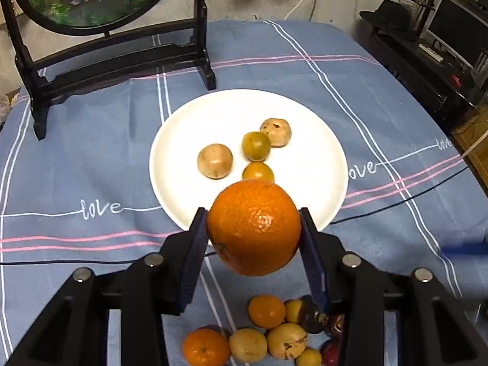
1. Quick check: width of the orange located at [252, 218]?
40 millimetres
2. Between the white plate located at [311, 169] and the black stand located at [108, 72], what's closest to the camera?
The white plate
